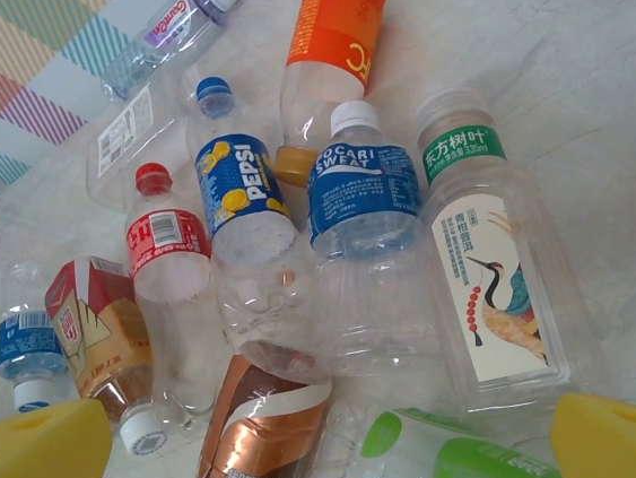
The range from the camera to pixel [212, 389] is 32 centimeters.
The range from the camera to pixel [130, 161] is 41 centimeters.
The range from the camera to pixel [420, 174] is 28 centimeters.
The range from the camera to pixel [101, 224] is 51 centimeters.
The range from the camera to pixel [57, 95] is 62 centimeters.
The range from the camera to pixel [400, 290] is 21 centimeters.
